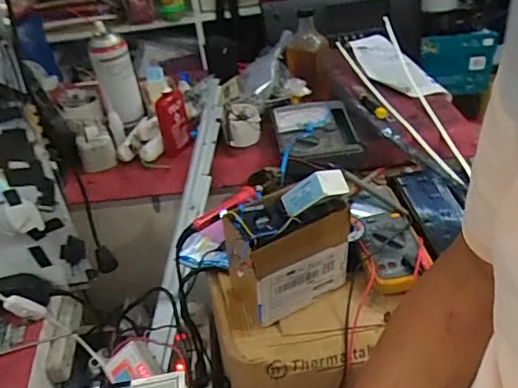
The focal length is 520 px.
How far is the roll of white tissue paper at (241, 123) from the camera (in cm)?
86.7
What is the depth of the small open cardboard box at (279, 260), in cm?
62.9
